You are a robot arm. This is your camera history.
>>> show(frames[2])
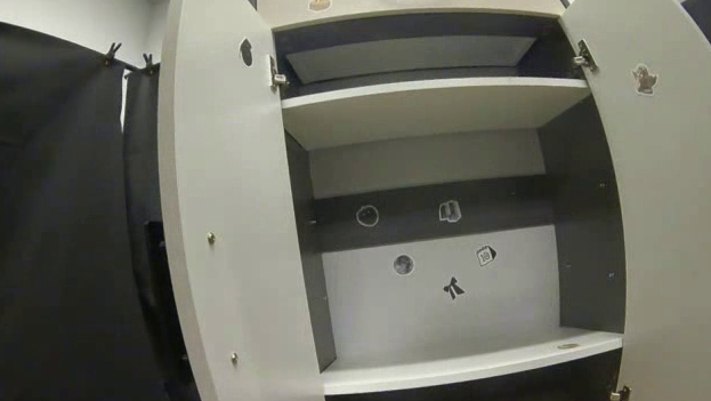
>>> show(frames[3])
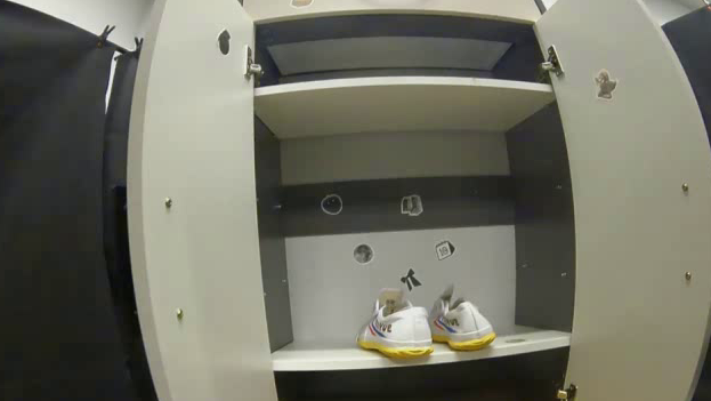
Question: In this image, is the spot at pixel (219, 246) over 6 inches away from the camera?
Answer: yes

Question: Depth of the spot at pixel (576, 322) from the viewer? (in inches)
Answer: 17.3 inches

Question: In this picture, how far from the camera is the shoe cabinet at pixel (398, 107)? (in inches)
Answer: 24.0 inches

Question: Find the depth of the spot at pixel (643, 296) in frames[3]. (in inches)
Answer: 12.2 inches

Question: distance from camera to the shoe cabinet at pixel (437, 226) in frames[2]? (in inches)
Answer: 28.0 inches

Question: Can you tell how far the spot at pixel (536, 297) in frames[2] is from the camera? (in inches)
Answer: 26.4 inches

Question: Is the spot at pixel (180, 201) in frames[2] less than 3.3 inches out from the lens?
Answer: no

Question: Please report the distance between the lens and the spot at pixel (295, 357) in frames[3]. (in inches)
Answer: 19.2 inches

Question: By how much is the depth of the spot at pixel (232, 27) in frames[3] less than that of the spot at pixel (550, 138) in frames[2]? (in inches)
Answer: 9.2 inches

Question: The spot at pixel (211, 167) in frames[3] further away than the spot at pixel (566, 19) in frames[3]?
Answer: no

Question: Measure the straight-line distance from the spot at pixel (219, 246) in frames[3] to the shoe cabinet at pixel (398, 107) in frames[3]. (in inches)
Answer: 16.1 inches

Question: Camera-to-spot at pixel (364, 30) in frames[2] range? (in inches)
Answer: 21.3 inches

